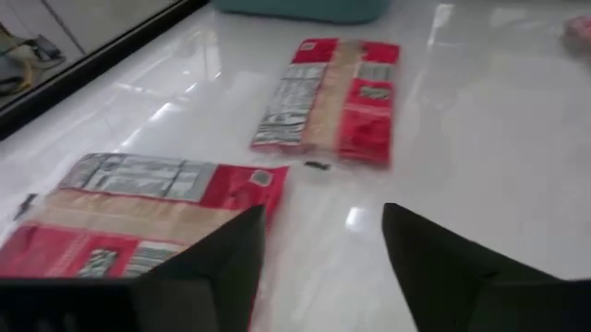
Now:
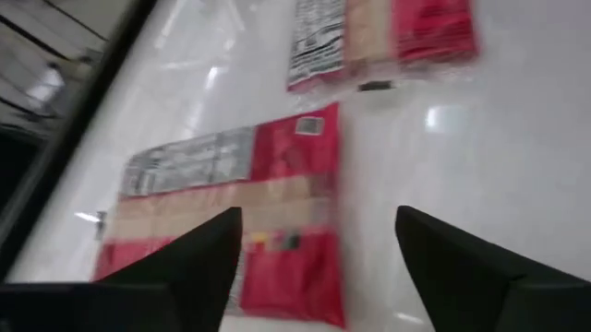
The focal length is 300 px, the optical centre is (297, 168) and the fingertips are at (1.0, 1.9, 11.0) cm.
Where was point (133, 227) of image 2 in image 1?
[66, 216]
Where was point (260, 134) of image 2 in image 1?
[219, 171]
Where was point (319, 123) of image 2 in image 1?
[269, 177]
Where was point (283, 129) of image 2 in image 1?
[239, 174]
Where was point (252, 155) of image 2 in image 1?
[207, 185]
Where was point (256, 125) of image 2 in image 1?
[218, 164]
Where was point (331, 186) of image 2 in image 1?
[268, 226]
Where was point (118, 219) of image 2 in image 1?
[51, 206]
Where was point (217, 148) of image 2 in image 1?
[178, 171]
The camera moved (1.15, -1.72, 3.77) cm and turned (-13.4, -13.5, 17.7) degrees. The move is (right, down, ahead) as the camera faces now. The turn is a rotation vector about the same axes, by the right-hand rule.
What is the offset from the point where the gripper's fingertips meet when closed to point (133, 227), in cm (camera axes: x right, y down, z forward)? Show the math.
Match in image 1: (66, 216)
Lens distortion: small
Without the rotation = (66, 216) rotated by (13.4, 13.5, -17.7) degrees = (178, 192)
Shift in x = 178 - 133 = 45 px
Pixels from centre = 178 - 297 = -119 px
Depth = (focal length * move right - pixels from centre * move ahead) / shift = (300 * 1.15 - (-119) * 3.77) / 45 = (345 - (-448.63)) / 45 = 793.63 / 45 = 17.6 cm
Right of the camera = (x - centre x) * depth / focal length = (133 - 297) * 17.6 / 300 = -9.6 cm
Down from the camera = (y - centre y) * depth / focal length = (227 - 168) * 17.6 / 300 = 3.5 cm
From the fingertips = (right, down, depth) - fingertips = (-9.6, 3.5, 17.6) - (1.0, 1.9, 11.0) = (-10.6, 1.6, 6.6) cm
Between the fingers? no
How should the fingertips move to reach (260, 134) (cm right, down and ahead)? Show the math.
Match in image 1: (219, 171)
Lens distortion: small
Without the rotation = (219, 171) rotated by (13.4, 13.5, -17.7) degrees = (284, 114)
Shift in x = 284 - 260 = 24 px
Pixels from centre = 284 - 297 = -13 px
Depth = (focal length * move right - pixels from centre * move ahead) / shift = (300 * 1.15 - (-13) * 3.77) / 24 = (345 - (-49.01)) / 24 = 394.01 / 24 = 16.4 cm
Right of the camera = (x - centre x) * depth / focal length = (260 - 297) * 16.4 / 300 = -2.0 cm
Down from the camera = (y - centre y) * depth / focal length = (134 - 168) * 16.4 / 300 = -1.9 cm
From the fingertips = (right, down, depth) - fingertips = (-2.0, -1.9, 16.4) - (1.0, 1.9, 11.0) = (-3.0, -3.8, 5.4) cm
Between the fingers? no
